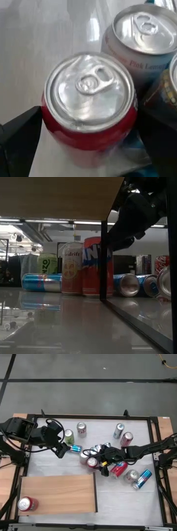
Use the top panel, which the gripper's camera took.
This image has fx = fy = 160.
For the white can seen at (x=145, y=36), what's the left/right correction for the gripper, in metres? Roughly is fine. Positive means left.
-0.04

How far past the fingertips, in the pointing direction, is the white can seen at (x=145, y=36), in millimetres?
30

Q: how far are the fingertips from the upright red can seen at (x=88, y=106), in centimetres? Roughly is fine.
2

